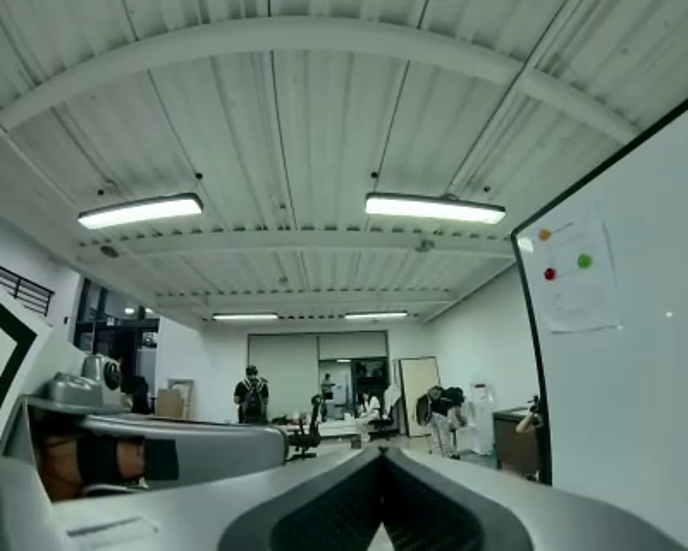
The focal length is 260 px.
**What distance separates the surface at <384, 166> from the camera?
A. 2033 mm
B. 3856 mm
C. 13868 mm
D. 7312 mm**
A

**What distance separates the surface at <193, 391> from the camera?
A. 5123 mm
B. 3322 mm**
A

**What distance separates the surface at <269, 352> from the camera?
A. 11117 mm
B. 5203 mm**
B

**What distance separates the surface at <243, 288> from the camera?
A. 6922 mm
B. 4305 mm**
B

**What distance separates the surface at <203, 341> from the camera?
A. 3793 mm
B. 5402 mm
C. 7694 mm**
B

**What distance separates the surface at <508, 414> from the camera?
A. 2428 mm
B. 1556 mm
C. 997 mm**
A

